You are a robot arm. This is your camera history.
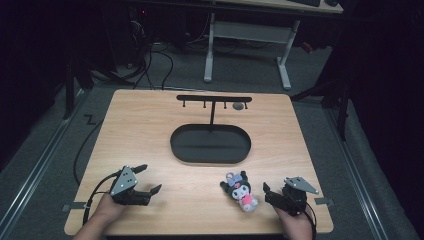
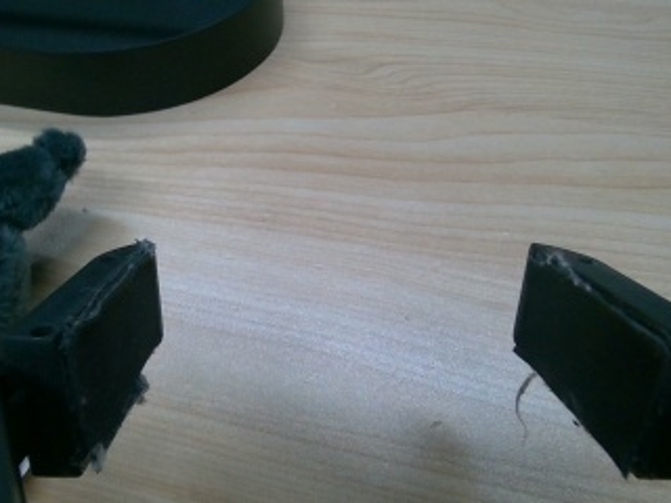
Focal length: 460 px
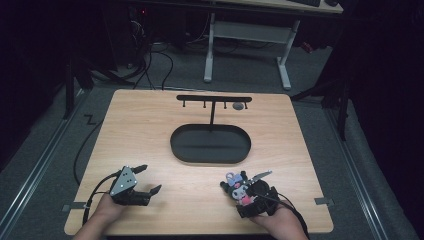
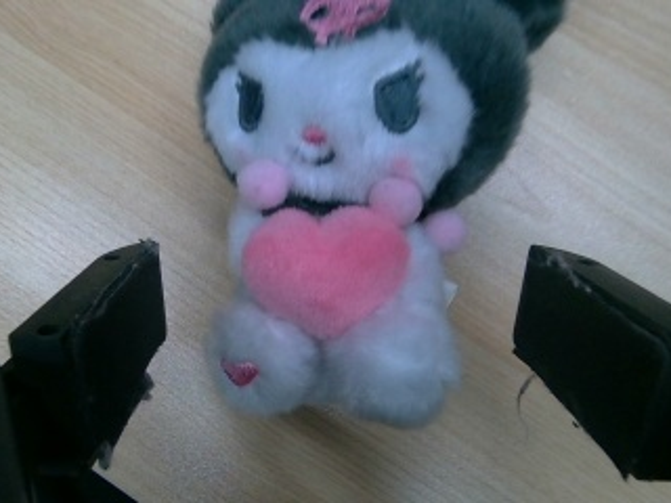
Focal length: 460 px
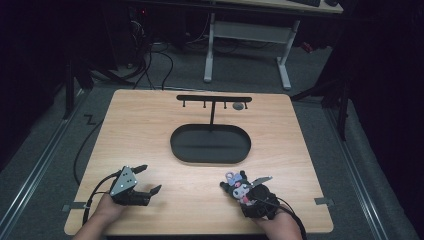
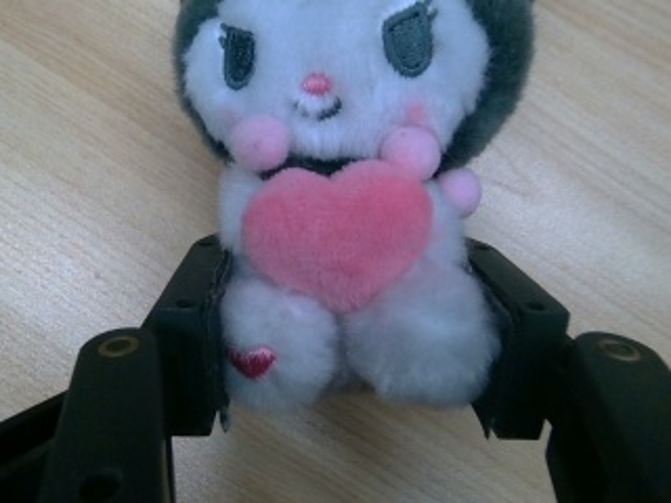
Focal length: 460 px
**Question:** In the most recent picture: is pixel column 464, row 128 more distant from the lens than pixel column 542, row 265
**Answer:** No

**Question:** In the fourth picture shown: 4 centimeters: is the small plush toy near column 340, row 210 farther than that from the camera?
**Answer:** Yes

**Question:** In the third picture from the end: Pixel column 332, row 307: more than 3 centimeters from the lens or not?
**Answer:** Yes

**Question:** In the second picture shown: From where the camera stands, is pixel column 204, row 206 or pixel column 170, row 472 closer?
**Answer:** Pixel column 170, row 472

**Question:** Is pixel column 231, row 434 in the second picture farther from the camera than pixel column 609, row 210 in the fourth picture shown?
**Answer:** No

